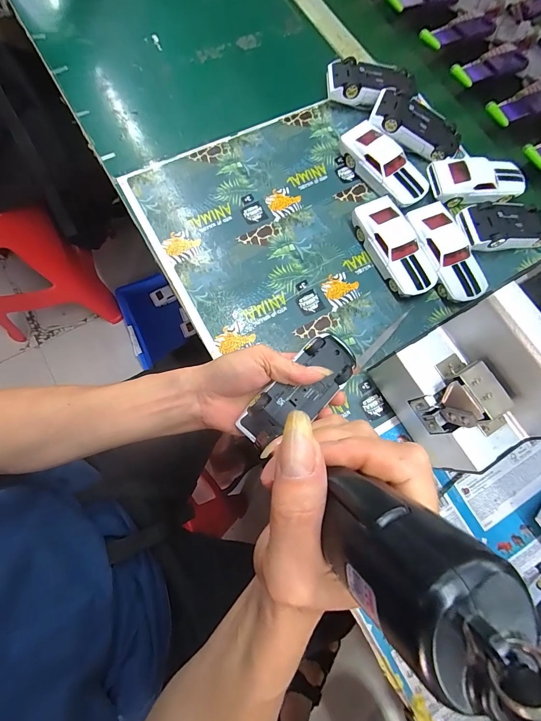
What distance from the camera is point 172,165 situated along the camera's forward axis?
43.2 centimetres

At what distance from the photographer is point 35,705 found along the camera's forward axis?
0.241 metres

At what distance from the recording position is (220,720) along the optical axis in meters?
0.203

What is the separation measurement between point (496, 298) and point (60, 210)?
83.7cm

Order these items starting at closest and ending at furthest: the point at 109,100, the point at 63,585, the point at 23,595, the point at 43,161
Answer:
1. the point at 23,595
2. the point at 63,585
3. the point at 109,100
4. the point at 43,161

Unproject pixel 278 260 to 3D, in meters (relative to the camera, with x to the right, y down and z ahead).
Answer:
(0.010, -0.124, 0.403)

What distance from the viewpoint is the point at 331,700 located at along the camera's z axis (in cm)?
88.8

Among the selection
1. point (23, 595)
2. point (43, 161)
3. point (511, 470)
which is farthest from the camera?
point (43, 161)

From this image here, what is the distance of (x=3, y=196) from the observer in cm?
65.9

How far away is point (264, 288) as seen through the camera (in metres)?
0.394

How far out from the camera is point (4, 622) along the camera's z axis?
256 millimetres

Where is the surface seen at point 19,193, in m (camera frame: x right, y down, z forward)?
(-0.507, -0.336, 0.659)

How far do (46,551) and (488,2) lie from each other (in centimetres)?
94.8

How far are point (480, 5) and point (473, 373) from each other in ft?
2.044

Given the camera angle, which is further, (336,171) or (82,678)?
(336,171)

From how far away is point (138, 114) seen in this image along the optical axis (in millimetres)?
450

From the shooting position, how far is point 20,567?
29.3 centimetres

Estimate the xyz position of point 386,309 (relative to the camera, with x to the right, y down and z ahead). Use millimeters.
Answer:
(141, -62, 396)

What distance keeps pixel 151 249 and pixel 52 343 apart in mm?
936

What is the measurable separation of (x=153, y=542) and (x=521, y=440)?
424 mm

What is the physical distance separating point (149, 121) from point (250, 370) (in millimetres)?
401

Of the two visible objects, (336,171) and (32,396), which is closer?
(32,396)

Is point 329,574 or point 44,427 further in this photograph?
point 44,427
